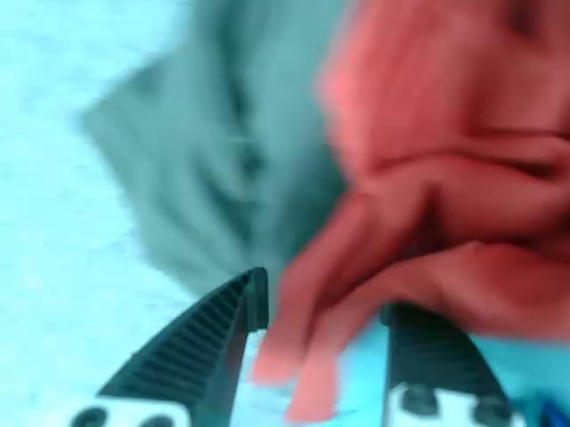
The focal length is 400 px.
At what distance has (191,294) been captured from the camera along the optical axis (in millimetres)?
200

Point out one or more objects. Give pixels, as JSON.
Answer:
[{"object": "red shirt", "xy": [446, 177]}]

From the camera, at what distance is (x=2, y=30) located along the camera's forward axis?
18.1 centimetres

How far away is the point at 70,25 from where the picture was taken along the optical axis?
0.180m

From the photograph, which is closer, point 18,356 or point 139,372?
point 139,372

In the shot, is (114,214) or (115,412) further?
(114,214)

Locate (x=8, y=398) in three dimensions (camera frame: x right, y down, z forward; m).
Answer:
(-0.148, 0.099, 0.214)

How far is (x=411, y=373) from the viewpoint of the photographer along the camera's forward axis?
0.085 m

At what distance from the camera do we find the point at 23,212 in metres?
0.196

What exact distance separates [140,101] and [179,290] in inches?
3.62

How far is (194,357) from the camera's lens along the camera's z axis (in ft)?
0.303

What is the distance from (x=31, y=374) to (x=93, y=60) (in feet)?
0.535

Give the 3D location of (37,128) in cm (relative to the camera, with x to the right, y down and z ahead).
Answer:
(-11.5, -4.0, 18.9)

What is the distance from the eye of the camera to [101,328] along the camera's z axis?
205 mm

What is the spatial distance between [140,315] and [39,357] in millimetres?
60

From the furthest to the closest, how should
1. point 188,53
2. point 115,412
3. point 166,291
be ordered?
1. point 166,291
2. point 188,53
3. point 115,412

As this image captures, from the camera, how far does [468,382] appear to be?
0.271 ft
